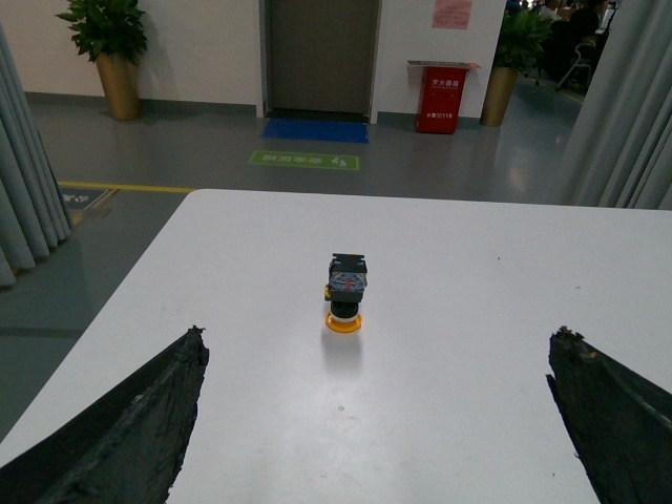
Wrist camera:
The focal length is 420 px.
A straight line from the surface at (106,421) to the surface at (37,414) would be 34.0 centimetres long.
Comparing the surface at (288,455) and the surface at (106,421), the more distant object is the surface at (288,455).
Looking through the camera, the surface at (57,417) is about 32.5 centimetres away.
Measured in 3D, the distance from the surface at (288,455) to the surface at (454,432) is 12.8 centimetres.
